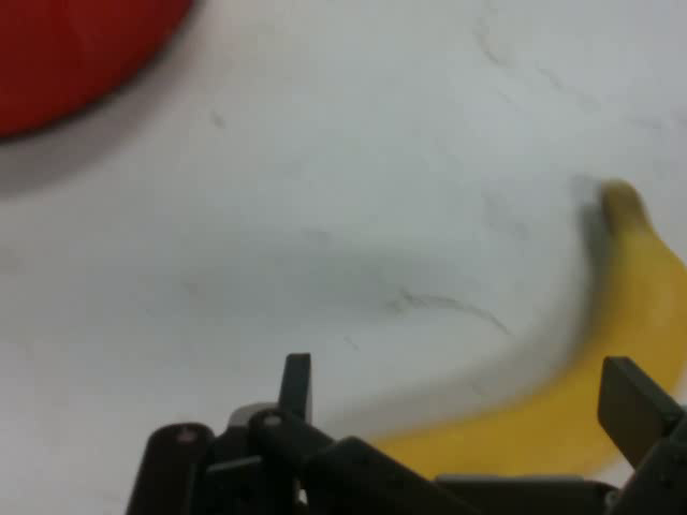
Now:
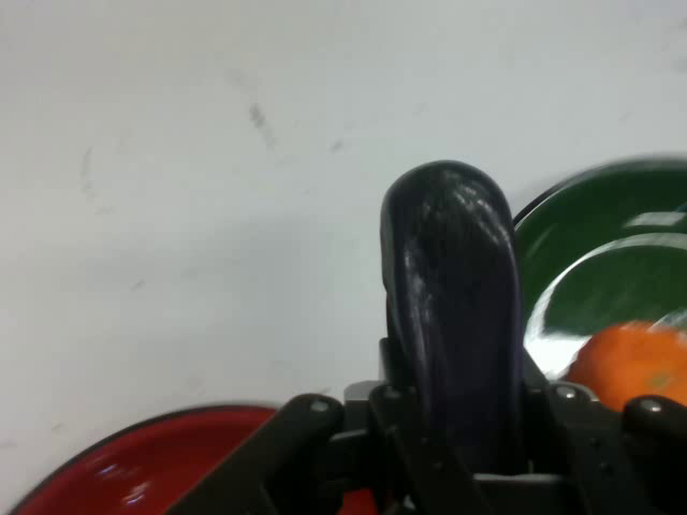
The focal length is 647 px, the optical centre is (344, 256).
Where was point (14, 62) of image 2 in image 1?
out of view
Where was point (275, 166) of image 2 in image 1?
out of view
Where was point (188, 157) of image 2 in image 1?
out of view
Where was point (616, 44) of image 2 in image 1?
out of view
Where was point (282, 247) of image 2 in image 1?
out of view
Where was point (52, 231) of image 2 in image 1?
out of view
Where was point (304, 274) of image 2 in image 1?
out of view
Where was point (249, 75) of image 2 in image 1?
out of view
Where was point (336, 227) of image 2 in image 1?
out of view
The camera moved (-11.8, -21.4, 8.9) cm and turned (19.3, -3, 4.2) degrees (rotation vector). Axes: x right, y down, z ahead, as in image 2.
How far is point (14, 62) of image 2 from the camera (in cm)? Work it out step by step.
Same point in image 1: out of view, so can't triangulate
Depth by eye ~ 45.1 cm
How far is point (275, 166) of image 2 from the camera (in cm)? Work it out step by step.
Same point in image 1: out of view, so can't triangulate
Depth by eye ~ 39.8 cm
